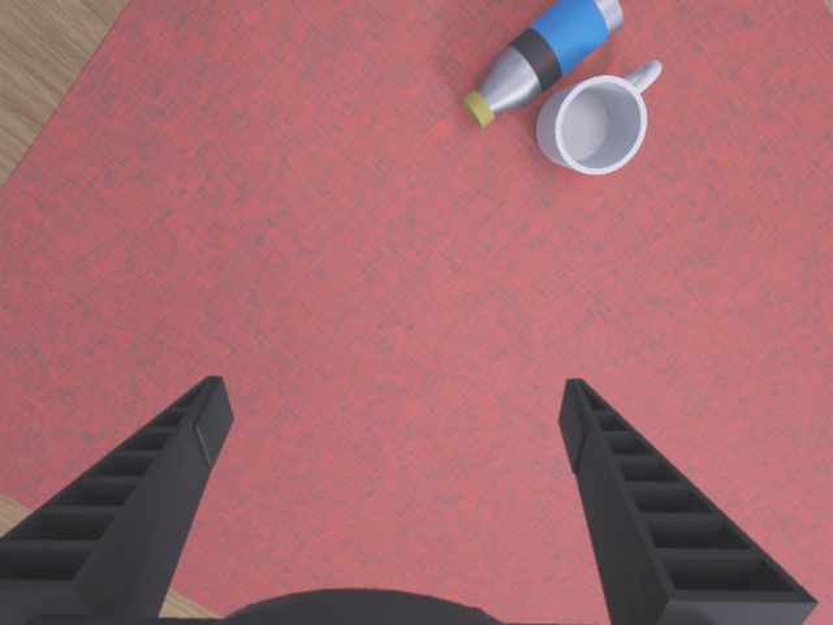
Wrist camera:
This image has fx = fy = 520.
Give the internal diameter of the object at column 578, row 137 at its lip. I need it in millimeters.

About 67 millimetres

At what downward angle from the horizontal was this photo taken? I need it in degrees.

About 70 degrees

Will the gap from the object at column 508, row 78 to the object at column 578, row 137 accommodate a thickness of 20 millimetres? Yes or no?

No

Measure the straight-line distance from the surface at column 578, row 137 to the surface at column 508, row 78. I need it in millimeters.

About 100 millimetres

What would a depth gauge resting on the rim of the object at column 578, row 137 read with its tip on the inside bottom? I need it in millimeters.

About 60 millimetres

